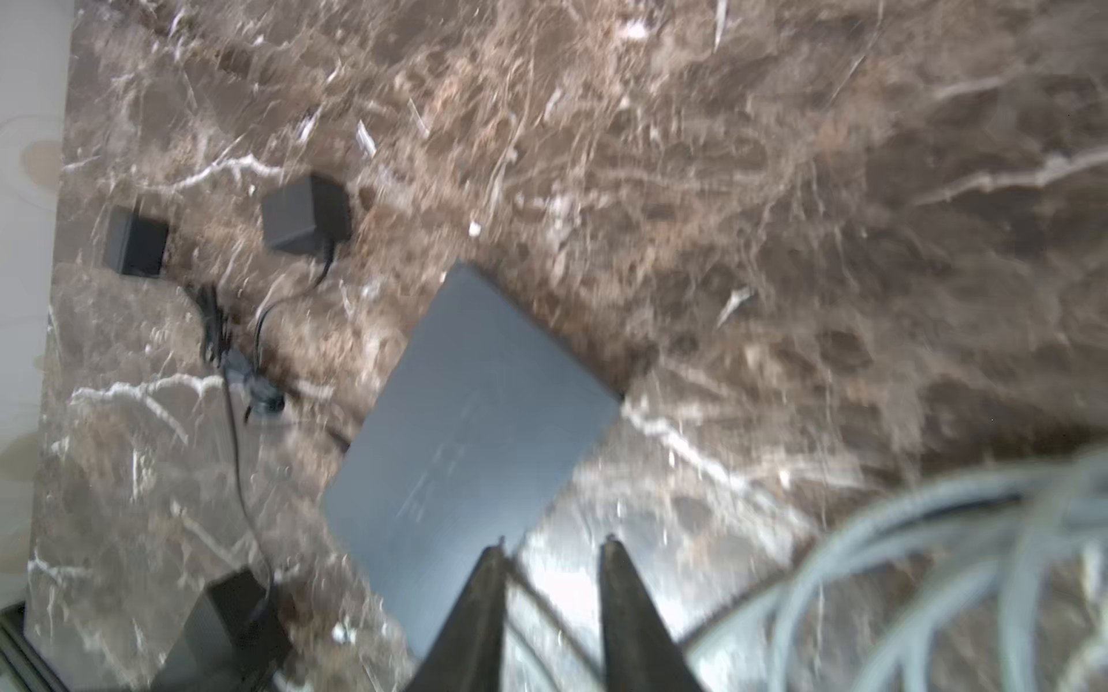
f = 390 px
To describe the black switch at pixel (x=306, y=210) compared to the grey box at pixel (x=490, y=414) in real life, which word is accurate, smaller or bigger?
smaller
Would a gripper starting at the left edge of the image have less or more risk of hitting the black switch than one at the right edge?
more
